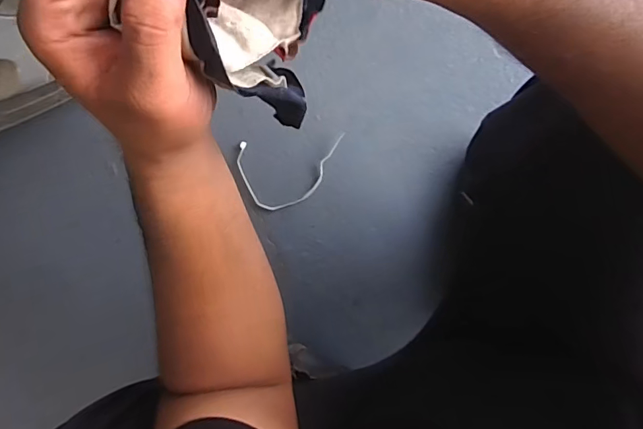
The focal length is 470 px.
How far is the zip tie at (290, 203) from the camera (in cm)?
72.3
